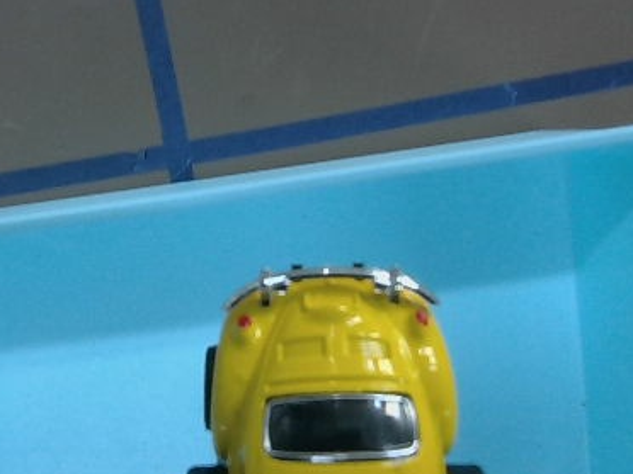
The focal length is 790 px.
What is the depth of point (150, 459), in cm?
34.1
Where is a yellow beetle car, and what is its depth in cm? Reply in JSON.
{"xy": [330, 398], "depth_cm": 13.4}
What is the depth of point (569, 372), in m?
0.33
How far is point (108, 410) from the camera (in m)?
0.34
